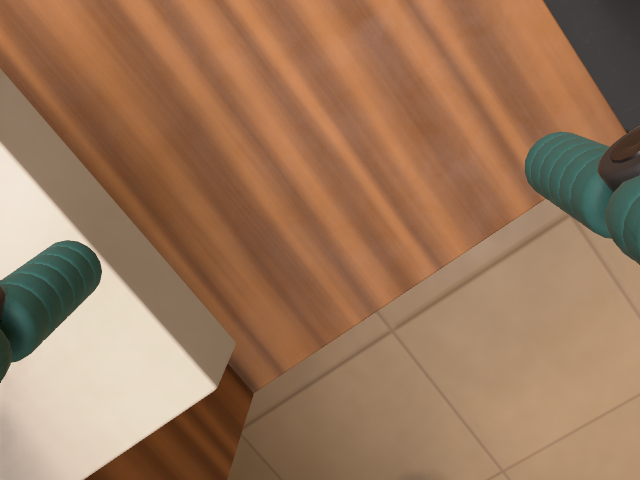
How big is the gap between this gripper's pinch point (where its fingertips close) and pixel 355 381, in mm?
979

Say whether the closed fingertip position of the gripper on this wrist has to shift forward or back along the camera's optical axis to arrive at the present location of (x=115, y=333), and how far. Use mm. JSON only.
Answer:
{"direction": "forward", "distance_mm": 91}

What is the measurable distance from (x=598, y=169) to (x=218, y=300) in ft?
1.602

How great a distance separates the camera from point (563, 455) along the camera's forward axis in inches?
44.58

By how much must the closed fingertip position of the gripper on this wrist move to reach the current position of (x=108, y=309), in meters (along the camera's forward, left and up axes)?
(0.088, 0.092, -0.002)

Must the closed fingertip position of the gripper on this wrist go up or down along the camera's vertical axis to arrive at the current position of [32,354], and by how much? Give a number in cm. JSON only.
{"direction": "down", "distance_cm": 2.2}

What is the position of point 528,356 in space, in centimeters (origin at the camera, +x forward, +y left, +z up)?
(107.8, -37.1, -20.7)

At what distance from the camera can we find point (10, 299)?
4.83 inches

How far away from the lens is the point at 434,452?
45.17 inches

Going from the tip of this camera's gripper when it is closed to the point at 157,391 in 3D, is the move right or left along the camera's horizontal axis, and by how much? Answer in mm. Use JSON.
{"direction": "left", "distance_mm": 75}

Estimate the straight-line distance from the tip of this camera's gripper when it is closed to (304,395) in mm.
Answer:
1000

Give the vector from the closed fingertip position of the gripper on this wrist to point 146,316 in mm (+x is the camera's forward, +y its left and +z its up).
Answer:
(88, 77, -5)

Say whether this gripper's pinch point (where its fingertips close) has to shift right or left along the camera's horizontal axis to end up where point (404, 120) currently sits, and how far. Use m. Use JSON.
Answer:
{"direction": "right", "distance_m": 0.067}

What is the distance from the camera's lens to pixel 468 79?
1.638ft

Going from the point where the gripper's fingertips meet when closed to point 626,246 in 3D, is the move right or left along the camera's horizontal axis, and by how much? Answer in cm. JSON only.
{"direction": "right", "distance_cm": 4.5}

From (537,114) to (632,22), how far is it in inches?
11.13

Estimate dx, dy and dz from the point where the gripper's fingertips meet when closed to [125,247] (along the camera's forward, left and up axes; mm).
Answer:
(102, 90, 24)

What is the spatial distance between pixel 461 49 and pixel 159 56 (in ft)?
0.820

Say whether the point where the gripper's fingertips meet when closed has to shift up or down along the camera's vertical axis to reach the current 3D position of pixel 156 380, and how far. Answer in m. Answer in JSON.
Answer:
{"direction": "down", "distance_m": 0.033}

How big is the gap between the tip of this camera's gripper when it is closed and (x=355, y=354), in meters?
0.952
